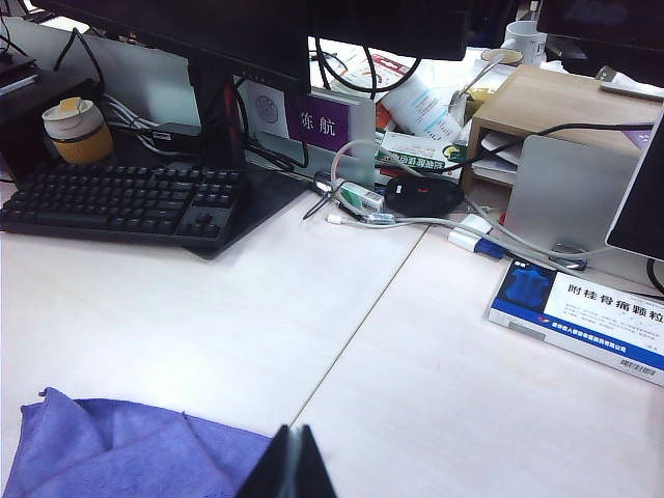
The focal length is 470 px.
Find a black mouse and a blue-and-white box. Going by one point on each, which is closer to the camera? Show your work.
Black mouse: pixel (411, 196), depth ≈ 67.3 cm
Blue-and-white box: pixel (609, 326), depth ≈ 51.4 cm
Comparison: 51.4 < 67.3
Answer: blue-and-white box
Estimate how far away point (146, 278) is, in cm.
63.0
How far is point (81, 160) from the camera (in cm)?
75.9
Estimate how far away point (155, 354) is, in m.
0.54
